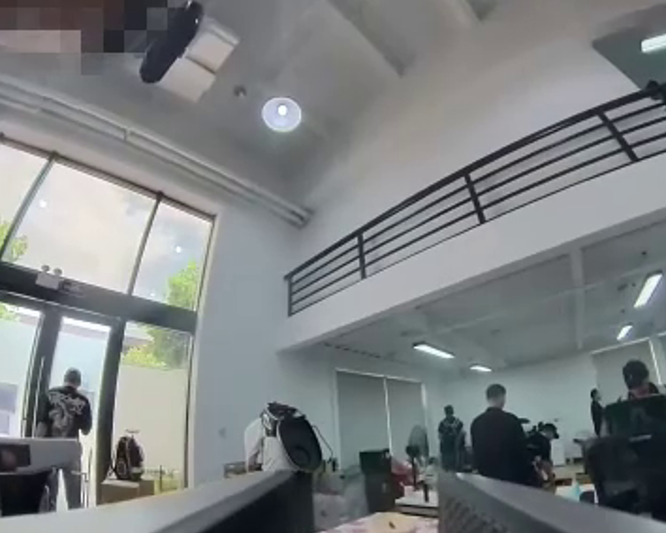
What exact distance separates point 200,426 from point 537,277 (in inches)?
169.54

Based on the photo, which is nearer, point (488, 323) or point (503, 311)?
point (503, 311)

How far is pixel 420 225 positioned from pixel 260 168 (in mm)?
3403

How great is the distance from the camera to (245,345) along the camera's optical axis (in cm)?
381.2

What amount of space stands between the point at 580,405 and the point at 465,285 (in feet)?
17.897

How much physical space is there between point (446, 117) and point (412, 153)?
0.654m

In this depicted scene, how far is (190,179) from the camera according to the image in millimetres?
4288

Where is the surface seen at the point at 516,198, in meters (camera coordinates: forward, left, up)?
(2.486, -1.744, 0.734)

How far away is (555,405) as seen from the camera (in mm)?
4784

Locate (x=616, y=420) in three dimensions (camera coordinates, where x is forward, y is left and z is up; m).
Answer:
(0.724, -1.184, -0.570)

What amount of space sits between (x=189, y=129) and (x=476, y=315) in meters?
5.366

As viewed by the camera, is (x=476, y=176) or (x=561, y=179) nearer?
(x=561, y=179)

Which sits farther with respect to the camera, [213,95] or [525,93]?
[213,95]

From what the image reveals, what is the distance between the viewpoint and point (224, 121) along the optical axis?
467.9 cm

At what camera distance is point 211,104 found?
14.376ft

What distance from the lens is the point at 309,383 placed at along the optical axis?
426.1 cm

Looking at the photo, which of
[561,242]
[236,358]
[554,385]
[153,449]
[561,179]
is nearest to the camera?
[561,242]

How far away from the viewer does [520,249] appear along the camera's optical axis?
2.064 meters

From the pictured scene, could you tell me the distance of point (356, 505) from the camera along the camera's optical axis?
10.108 feet

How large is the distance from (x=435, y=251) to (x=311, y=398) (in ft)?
9.836

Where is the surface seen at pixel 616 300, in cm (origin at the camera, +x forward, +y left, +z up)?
(300.8, -410.6, -24.5)

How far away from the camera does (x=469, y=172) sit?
2878 millimetres

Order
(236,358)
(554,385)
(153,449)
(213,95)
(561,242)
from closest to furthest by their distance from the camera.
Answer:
(561,242)
(153,449)
(236,358)
(213,95)
(554,385)
